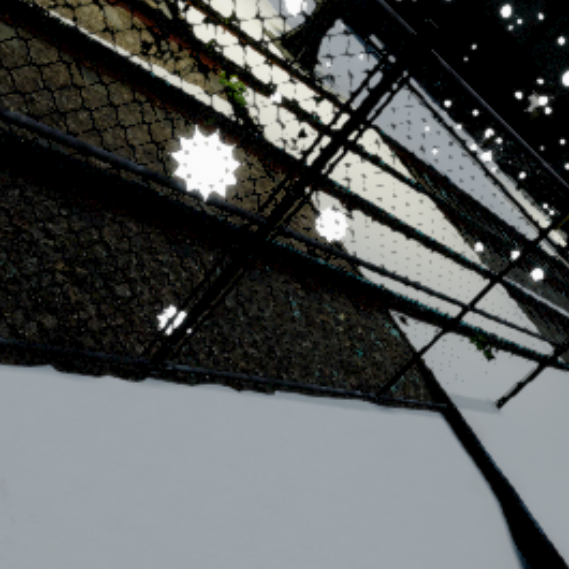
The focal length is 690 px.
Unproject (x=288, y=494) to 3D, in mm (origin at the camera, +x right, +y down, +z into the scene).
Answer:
(33, 1154, 3657)

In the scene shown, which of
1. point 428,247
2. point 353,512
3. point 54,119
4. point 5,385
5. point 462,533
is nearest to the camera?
point 5,385

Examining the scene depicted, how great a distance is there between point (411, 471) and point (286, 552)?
1.71 m

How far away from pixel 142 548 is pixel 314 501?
1.22 meters

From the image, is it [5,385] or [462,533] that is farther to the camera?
[462,533]

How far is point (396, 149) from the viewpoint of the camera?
49.1 ft

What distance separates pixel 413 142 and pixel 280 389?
55.2 ft

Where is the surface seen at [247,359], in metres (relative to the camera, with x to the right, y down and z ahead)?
(-0.21, 0.50, 4.42)

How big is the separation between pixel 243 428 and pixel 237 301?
44.0 inches

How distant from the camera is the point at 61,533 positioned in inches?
104

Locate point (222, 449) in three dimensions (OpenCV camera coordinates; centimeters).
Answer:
(-31, 88, 359)

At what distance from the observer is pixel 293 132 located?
945 cm

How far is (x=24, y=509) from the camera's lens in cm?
262

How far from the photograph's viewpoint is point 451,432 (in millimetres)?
5824

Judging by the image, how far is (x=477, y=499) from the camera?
5183 mm

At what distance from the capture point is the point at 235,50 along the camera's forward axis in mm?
10755

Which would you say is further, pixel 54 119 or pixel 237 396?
pixel 54 119

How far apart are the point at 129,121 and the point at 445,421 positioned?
3617 mm

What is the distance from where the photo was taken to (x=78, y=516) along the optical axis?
8.97 ft

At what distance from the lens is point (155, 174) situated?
2.87 metres

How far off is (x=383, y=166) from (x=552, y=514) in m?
7.54

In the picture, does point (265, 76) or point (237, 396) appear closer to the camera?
point (237, 396)

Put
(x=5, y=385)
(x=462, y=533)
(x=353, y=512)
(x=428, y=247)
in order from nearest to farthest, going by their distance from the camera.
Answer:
(x=5, y=385) → (x=353, y=512) → (x=462, y=533) → (x=428, y=247)
